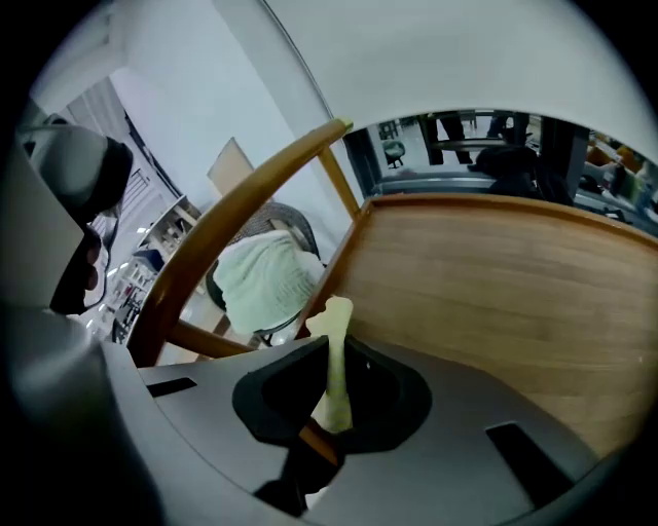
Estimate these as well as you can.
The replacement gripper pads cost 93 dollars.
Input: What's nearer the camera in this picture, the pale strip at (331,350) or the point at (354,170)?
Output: The pale strip at (331,350).
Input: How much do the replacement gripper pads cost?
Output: The replacement gripper pads cost 93 dollars.
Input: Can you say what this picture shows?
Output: A close fisheye view shows a gripper with black jaws around a pale yellowish object, beside a wooden surface with a raised edge, in a white-walled room.
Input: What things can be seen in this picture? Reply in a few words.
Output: Gripper, wooden surface, pale object, chair, light green cloth, white wall
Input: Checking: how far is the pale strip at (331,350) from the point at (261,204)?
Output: 123 millimeters.
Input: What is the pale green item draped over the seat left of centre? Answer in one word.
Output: Cloth
